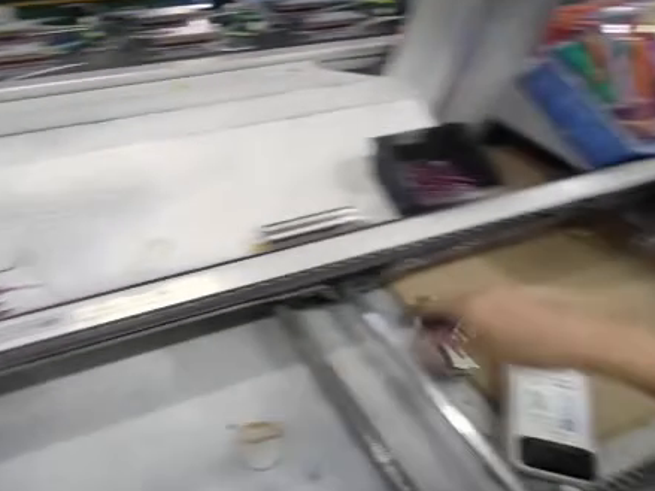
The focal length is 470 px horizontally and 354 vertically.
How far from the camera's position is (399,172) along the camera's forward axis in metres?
0.56

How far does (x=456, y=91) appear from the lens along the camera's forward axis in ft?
2.23

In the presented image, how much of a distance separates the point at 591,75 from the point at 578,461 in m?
0.62

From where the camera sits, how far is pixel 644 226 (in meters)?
0.72

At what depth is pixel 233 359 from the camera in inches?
18.58

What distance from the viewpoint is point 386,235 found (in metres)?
0.49

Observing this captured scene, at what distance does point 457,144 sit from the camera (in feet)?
2.05

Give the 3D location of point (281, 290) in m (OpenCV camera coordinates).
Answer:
(-0.048, 0.058, 0.453)

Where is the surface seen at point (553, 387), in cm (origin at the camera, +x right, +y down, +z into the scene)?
(20.7, 17.7, 47.8)

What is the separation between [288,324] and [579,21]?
68.7 cm

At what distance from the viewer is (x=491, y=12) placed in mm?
624

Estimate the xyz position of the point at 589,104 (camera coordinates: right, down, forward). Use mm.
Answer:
(328, -238, 660)

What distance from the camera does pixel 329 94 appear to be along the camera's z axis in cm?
64.0

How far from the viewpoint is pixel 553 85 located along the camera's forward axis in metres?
0.68

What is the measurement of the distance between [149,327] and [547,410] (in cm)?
37.7
